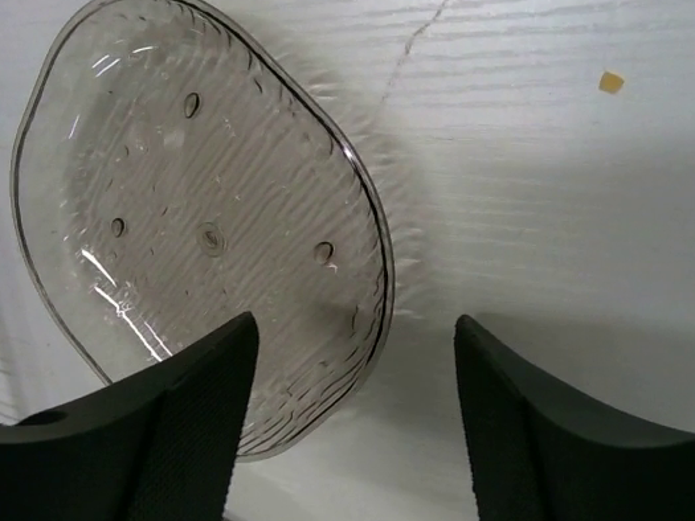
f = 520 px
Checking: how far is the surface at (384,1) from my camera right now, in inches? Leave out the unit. 5.4
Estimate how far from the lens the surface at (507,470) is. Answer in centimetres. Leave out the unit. 8.4
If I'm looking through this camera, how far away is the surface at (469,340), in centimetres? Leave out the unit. 12.0
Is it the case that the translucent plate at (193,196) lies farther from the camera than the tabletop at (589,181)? Yes.
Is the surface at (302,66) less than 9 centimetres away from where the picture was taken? No.
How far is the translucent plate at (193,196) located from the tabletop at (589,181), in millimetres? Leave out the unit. 128
